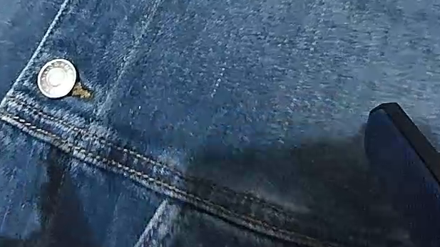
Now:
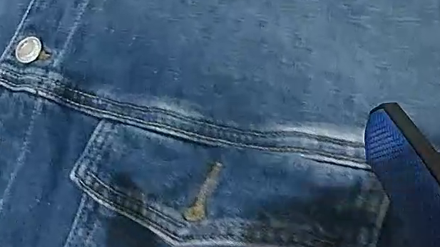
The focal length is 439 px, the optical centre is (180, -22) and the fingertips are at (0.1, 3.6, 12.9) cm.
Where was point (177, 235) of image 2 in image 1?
out of view
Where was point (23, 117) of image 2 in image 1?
[47, 181]
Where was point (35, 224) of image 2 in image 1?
out of view
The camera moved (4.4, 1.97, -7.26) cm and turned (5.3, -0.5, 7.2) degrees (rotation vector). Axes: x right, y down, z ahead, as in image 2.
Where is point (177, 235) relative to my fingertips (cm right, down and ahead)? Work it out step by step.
In image 1: out of view, so can't triangulate
Depth ≈ 14.8 cm
Right of the camera ≈ -0.1 cm
Down from the camera ≈ 9.9 cm
From the fingertips = (right, down, depth) − fingertips = (-0.1, 9.9, 14.8) − (0.1, 3.6, 12.9) = (-0.2, 6.3, 1.9) cm
If I closed now, would that point be between the fingertips? no
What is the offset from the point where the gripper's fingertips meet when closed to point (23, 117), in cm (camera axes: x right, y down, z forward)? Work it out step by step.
In image 1: (47, 181)
Lens distortion: large, but it mostly cancels out here
Corrected for the turn = (47, 181) rotated by (-5.3, 0.5, -7.2) degrees = (75, 248)
Shift in y = 248 − 117 = 131 px
Pixels from centre = 248 − (-22) = 270 px
Depth = (focal length × move down − pixels from centre × move ahead) / shift = (439 × 1.97 − 270 × (-7.26)) / 131 = (864.83 − (-1960.2)) / 131 = 2825.03 / 131 = 21.6 cm
Right of the camera ≈ -8.4 cm
Down from the camera ≈ 7.4 cm
From the fingertips = (right, down, depth) − fingertips = (-8.4, 7.4, 21.6) − (0.1, 3.6, 12.9) = (-8.5, 3.8, 8.7) cm
If I closed now, would that point be between the fingertips? no
